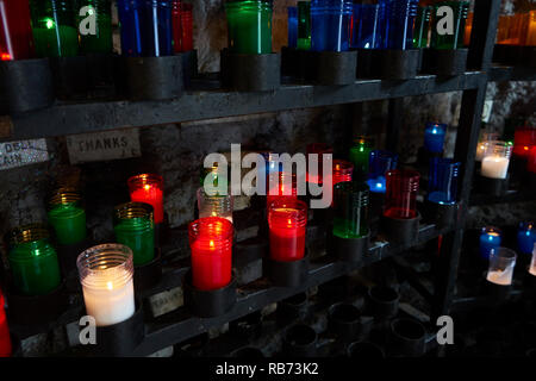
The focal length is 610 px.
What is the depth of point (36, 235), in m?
0.85
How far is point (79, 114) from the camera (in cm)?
71.1
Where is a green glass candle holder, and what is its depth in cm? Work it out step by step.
Position in the image: (33, 260)
Endpoints: (26, 225), (39, 294)
Span in the image = √((39 − 26)² + (294 − 225)²) = 70 px
Physical span ≈ 9.3 cm
Depth = focal length × physical span ÷ span in the image = 610 × 9.3 ÷ 70 = 81.0 cm
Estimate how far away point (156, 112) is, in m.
0.75
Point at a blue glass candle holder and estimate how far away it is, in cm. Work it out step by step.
Position in the image: (443, 181)
Endpoints: (442, 204), (444, 158)
Span in the image = √((444 − 442)² + (204 − 158)²) = 46 px
Physical span ≈ 8.8 cm
Depth = focal length × physical span ÷ span in the image = 610 × 8.8 ÷ 46 = 116.7 cm
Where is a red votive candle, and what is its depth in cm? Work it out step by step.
Position in the image: (211, 253)
Endpoints: (210, 289), (211, 217)
Span in the image = √((211 − 210)² + (289 − 217)²) = 72 px
Physical span ≈ 10.3 cm
Depth = focal length × physical span ÷ span in the image = 610 × 10.3 ÷ 72 = 87.3 cm
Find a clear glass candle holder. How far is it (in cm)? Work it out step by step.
Position in the image: (107, 282)
Endpoints: (103, 244), (112, 324)
Span in the image = √((112 − 103)² + (324 − 244)²) = 81 px
Physical span ≈ 10.4 cm
Depth = focal length × physical span ÷ span in the image = 610 × 10.4 ÷ 81 = 78.3 cm
